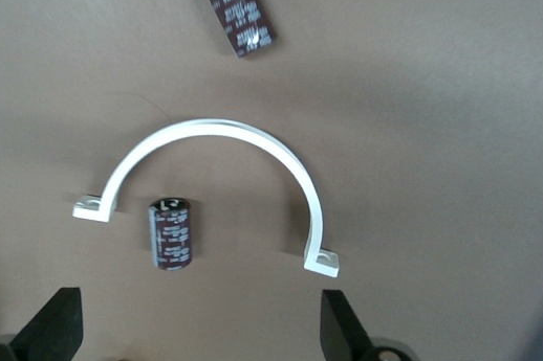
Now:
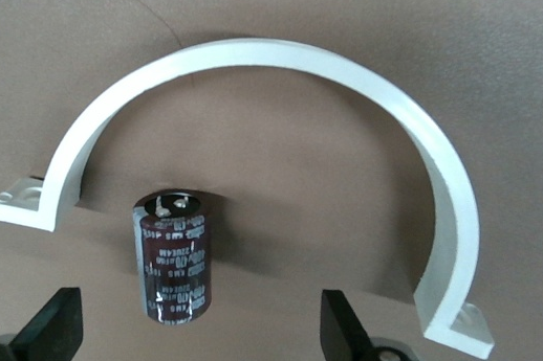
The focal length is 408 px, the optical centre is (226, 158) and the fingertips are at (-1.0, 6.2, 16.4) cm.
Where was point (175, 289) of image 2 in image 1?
[173, 249]
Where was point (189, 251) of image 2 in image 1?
[179, 227]
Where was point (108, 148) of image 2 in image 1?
[133, 177]
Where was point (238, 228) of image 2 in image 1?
[205, 217]
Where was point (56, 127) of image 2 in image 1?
[104, 167]
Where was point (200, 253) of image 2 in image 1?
[185, 229]
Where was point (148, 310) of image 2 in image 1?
[158, 262]
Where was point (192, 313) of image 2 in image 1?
[182, 263]
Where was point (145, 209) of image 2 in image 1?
[155, 207]
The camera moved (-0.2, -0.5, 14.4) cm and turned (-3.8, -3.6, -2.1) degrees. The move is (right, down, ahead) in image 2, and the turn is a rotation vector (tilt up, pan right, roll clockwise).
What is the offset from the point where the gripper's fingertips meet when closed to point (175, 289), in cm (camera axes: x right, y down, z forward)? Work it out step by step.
Same point in image 1: (173, 249)
Lens distortion: small
Without the rotation = (173, 249) rotated by (3.8, 3.6, 2.1) degrees = (197, 219)
Disparity in y = 219 - 289 = -70 px
Pixels from centre = 219 - 158 = 61 px
Depth = (focal length * move down - pixels from centre * move ahead) / disparity = (408 * (-0.5) - 61 * 14.4) / (-70) = (-204 - 878.4) / (-70) = -1082.4 / (-70) = 15.5 cm
Right of the camera = (x - centre x) * depth / focal length = (175 - 226) * 15.5 / 408 = -1.9 cm
Down from the camera = (y - centre y) * depth / focal length = (289 - 158) * 15.5 / 408 = 5.0 cm
From the fingertips = (right, down, depth) - fingertips = (-1.9, 5.0, 15.5) - (-1.0, 6.2, 16.4) = (-0.9, -1.2, -0.9) cm
Between the fingers? maybe
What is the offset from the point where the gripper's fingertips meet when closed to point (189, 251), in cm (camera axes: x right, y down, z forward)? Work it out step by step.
Same point in image 1: (179, 227)
Lens distortion: small
Without the rotation = (179, 227) rotated by (3.8, 3.6, 2.1) degrees = (203, 198)
Disparity in y = 198 - 251 = -53 px
Pixels from centre = 198 - 158 = 40 px
Depth = (focal length * move down - pixels from centre * move ahead) / disparity = (408 * (-0.5) - 40 * 14.4) / (-53) = (-204 - 576) / (-53) = -780 / (-53) = 14.7 cm
Right of the camera = (x - centre x) * depth / focal length = (189 - 226) * 14.7 / 408 = -1.3 cm
Down from the camera = (y - centre y) * depth / focal length = (251 - 158) * 14.7 / 408 = 3.4 cm
From the fingertips = (right, down, depth) - fingertips = (-1.3, 3.4, 14.7) - (-1.0, 6.2, 16.4) = (-0.3, -2.8, -1.7) cm
Between the fingers? no
